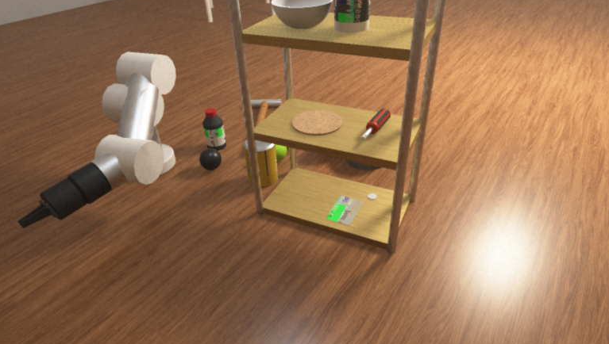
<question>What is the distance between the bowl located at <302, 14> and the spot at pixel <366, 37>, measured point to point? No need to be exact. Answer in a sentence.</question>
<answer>The segment joining the bowl located at <302, 14> and the spot at pixel <366, 37> has a length of 11 cm.</answer>
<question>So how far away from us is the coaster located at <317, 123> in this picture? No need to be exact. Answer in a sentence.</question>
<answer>The coaster located at <317, 123> lies at roughly 78 cm from the camera.</answer>
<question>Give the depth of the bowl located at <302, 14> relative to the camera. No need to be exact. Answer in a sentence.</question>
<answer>In this image, the depth of the bowl located at <302, 14> is roughly 63 cm.</answer>
